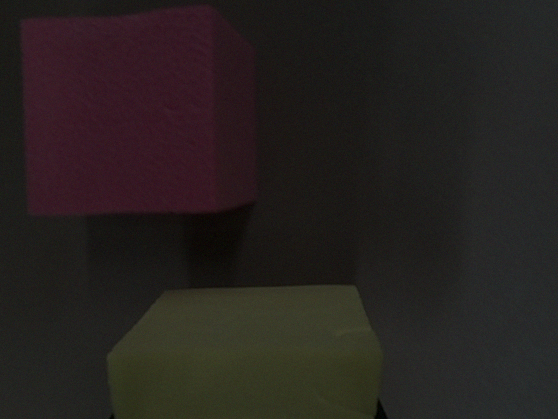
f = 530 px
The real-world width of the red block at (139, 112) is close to 7.7 cm.
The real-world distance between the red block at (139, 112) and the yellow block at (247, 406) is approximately 8.6 cm.
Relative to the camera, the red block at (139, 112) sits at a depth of 15.1 cm.
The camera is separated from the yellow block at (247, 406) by 11.7 cm.
